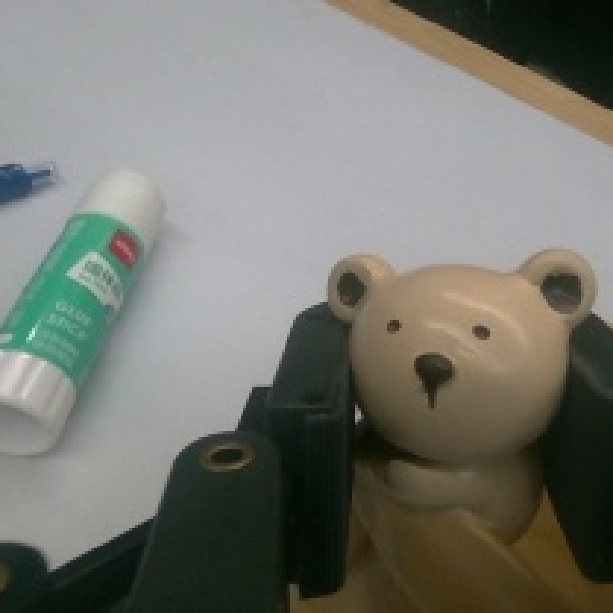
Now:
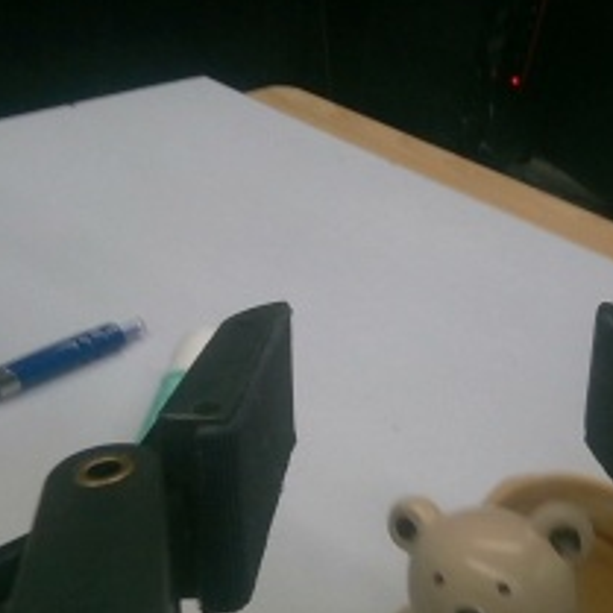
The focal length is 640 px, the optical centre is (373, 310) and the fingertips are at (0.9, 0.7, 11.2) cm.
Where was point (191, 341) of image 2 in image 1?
[103, 186]
